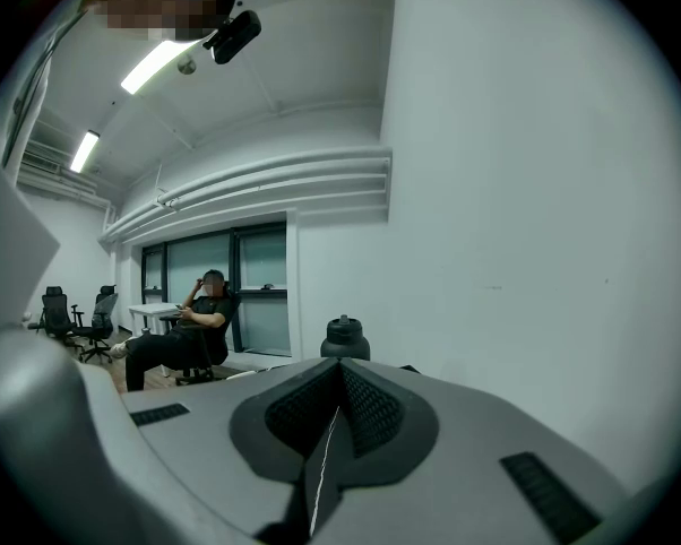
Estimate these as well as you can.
Estimate the distance from the camera to the spot at [302, 326]. Don't use digits.
one hundred sixty-seven centimetres
Which of the person at pixel [196, 329] and the spot at [283, 218] is at the front, depth-wise?
the person at pixel [196, 329]
Guess how far the spot at [255, 352] is from the lens. Don't use digits.
two hundred two centimetres
From the camera's point of view, how much farther is the spot at [339, 254] than the spot at [360, 173]? Don't use digits.
twenty-five centimetres
What's the depth of the spot at [249, 136] in this frame? Don't use digits.
one hundred sixty-eight centimetres
Find the distance between the person at pixel [196, 329] and the spot at [302, 326]. Don't use digits.
ninety-six centimetres
